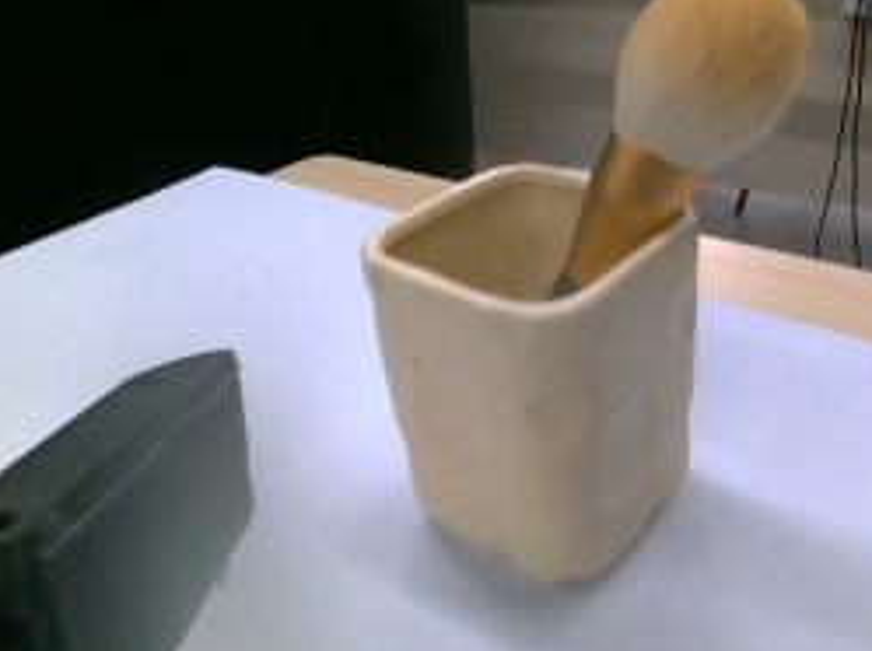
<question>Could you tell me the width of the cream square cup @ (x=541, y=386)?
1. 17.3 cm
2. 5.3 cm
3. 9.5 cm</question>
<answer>3.</answer>
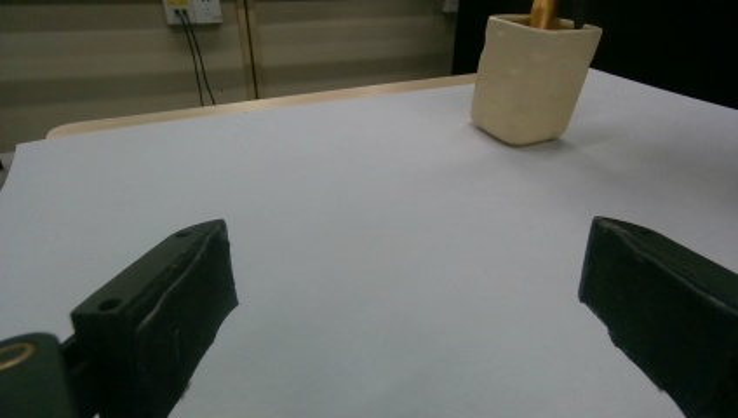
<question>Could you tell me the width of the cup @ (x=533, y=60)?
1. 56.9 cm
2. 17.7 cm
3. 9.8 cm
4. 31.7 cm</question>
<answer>3.</answer>
